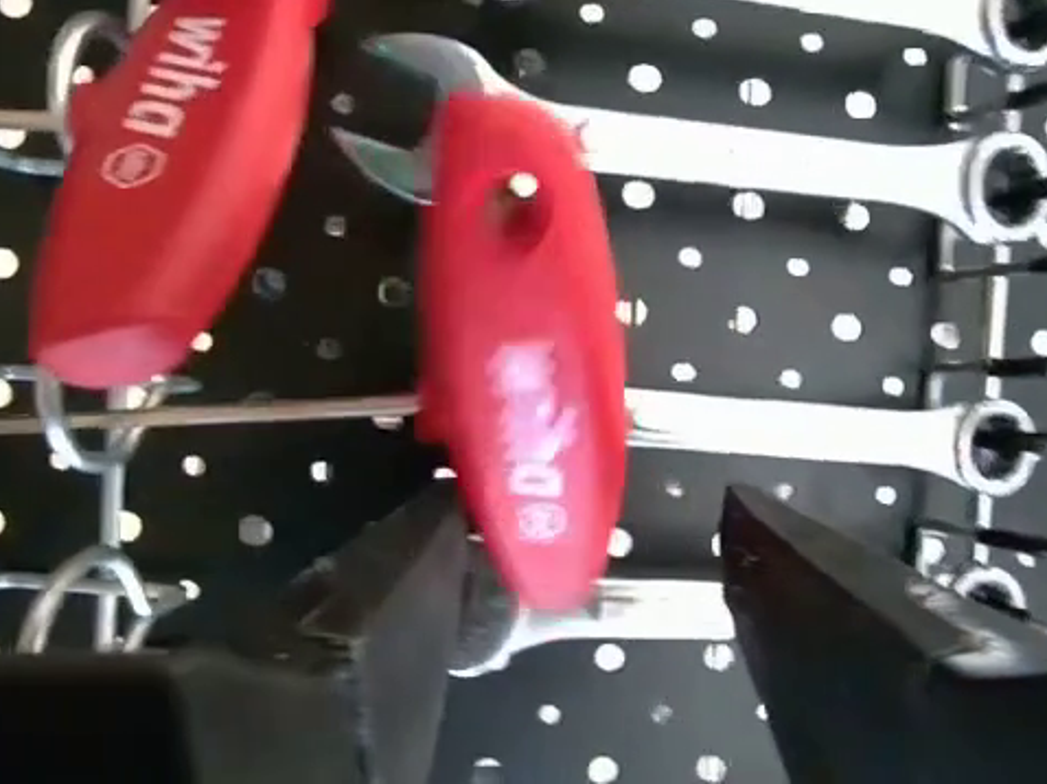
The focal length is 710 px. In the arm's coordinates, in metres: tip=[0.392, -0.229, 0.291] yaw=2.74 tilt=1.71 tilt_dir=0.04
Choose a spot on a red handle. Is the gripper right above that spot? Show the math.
Red handle: at (553, 570)
Spot straight below the gripper: (571, 515)
Offset right in the picture: about 0.000 m
Offset up in the picture: about 0.009 m, ignoring height (the point only appears below the landing spot because of the viewpoint)
Picture right, in the arm's axes = (cos(yaw), sin(yaw)) = (cos(2.74), sin(2.74)) = (-0.920, 0.391)
Picture up, in the arm's axes = (-sin(yaw), cos(yaw)) = (-0.391, -0.920)
Move = offset right * picture right + offset up * picture up = 0.000 * (-0.920, 0.391) + 0.009 * (-0.391, -0.920) = (-0.004, -0.008) m
New position = tip + move = (0.392, -0.229) + (-0.004, -0.008) = (0.388, -0.237) m
Length of the move = sqrt((-0.004)^2 + (-0.008)^2) = 0.009 m
Lined up (within 0.02 m)? 0.009 < 0.02, so yes
